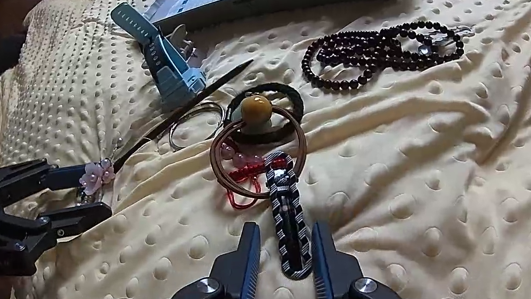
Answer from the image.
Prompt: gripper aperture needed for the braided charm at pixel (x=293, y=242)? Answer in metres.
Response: It measures about 0.012 m.

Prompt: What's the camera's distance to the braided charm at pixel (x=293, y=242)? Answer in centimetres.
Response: Maybe 11.5 cm.

